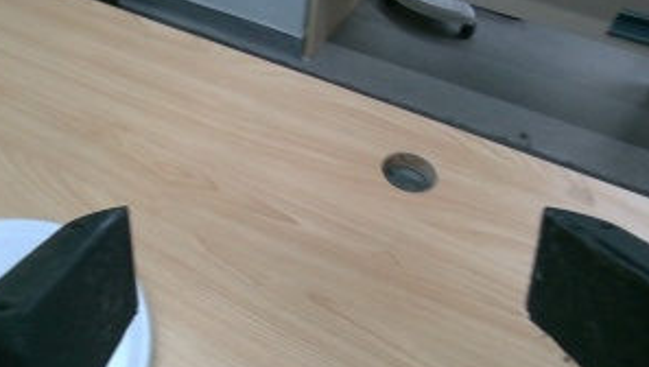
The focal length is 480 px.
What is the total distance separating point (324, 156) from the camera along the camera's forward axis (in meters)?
0.425

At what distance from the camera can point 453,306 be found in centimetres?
33.6

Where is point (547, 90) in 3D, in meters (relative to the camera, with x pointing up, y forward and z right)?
(0.305, 1.627, 0.731)

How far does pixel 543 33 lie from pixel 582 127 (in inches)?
22.44

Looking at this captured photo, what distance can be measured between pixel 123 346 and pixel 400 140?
0.298 meters

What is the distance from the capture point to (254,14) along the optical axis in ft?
5.098

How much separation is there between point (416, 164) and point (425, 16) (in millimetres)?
1594

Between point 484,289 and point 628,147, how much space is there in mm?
1383

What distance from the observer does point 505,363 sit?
31.2 cm

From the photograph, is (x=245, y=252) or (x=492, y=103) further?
(x=492, y=103)

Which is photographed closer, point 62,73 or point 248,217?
point 248,217

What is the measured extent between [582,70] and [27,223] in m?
1.865

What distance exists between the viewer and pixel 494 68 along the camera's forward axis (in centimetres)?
167.6

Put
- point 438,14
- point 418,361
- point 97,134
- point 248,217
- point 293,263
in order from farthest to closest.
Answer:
point 438,14, point 97,134, point 248,217, point 293,263, point 418,361

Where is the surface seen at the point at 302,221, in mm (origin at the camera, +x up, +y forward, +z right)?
(-30, 369, -18)

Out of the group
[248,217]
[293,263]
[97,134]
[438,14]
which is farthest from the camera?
[438,14]

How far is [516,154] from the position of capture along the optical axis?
1.520 feet

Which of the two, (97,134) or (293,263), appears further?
(97,134)

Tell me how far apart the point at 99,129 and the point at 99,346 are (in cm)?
37.8

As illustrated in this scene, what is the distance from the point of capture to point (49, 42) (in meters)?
0.491

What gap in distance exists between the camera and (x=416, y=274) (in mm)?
351

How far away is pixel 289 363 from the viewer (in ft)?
0.951

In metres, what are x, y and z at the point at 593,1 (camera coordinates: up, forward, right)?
(0.440, 1.203, 0.646)
